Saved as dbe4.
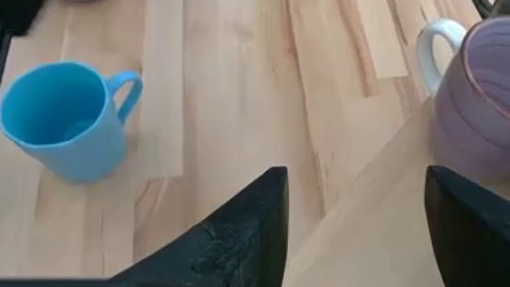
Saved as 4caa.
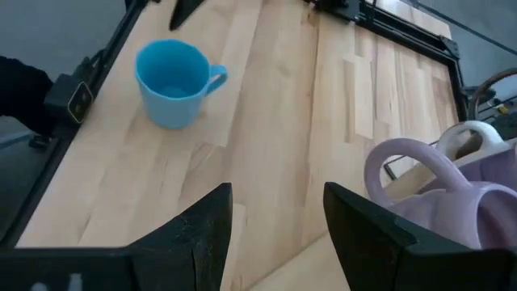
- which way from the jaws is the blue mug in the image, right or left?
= left
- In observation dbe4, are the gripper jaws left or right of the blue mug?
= right
